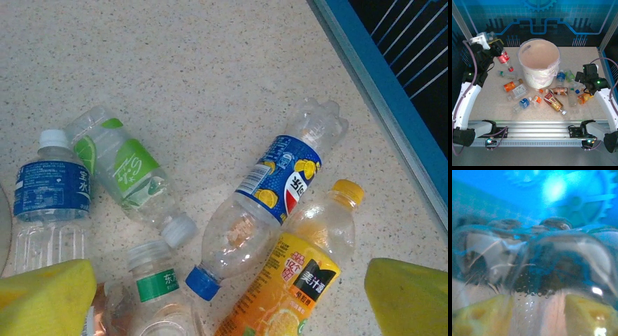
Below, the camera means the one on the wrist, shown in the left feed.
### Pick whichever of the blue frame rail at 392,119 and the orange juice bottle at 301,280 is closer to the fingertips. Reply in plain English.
Comparing distances from the fingertips to the blue frame rail at 392,119 and to the orange juice bottle at 301,280, the shorter one belongs to the orange juice bottle.

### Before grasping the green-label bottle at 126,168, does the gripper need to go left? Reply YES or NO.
YES

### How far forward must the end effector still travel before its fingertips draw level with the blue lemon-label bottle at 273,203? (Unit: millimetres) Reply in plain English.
The gripper's remaining advance to be level with the blue lemon-label bottle at 273,203 is 143 mm.

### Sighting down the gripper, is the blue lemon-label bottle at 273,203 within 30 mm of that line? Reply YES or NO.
NO

